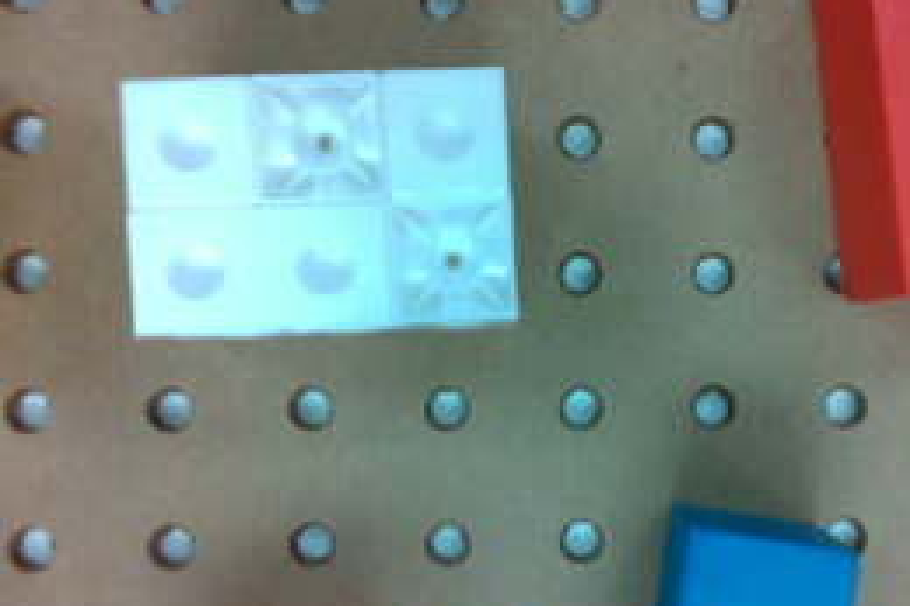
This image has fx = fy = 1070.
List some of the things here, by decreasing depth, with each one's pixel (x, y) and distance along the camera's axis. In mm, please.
- white plastic block: [453, 257], 166 mm
- white plastic block: [316, 134], 164 mm
- white plastic block: [446, 131], 164 mm
- white plastic block: [323, 267], 163 mm
- white plastic block: [194, 271], 161 mm
- white plastic block: [187, 141], 161 mm

